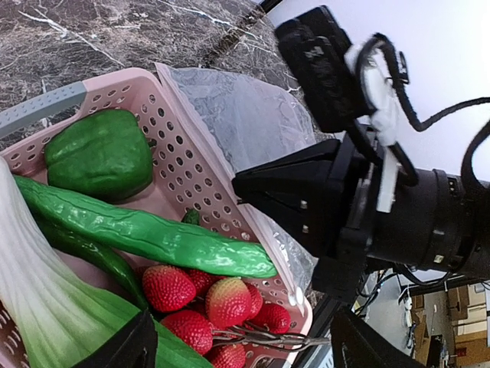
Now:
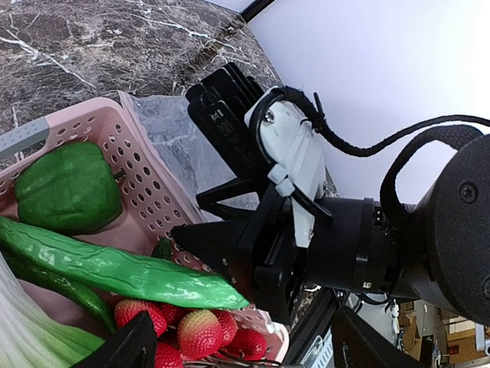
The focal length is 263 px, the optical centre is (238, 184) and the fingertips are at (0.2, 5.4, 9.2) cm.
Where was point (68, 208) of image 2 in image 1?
[101, 171]
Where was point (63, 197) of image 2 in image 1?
[97, 159]
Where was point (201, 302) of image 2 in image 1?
[231, 269]
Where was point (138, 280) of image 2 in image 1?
[170, 244]
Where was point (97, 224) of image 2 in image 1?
[128, 190]
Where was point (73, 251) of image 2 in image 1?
[105, 213]
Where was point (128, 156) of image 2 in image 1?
[160, 126]
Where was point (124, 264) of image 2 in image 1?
[157, 227]
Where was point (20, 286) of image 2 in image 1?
[49, 245]
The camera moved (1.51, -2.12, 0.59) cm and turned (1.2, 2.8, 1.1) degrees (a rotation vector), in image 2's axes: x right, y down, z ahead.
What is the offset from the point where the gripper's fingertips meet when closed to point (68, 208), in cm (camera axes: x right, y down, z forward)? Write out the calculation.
Match in image 1: (101, 171)
Lens distortion: too large to triangulate
Depth ≈ 16.1 cm
Right of the camera ≈ -12.2 cm
Down from the camera ≈ 1.7 cm
From the fingertips = (right, down, depth) − fingertips = (-12.2, 1.7, 16.1) − (0.2, 5.4, 9.2) = (-12.4, -3.7, 6.9) cm
Between the fingers? no
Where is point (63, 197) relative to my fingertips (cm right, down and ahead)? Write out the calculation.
Match in image 1: (97, 159)
Lens distortion: too large to triangulate
Depth ≈ 16.0 cm
Right of the camera ≈ -12.5 cm
Down from the camera ≈ 0.9 cm
From the fingertips = (right, down, depth) − fingertips = (-12.5, 0.9, 16.0) − (0.2, 5.4, 9.2) = (-12.7, -4.5, 6.8) cm
Between the fingers? no
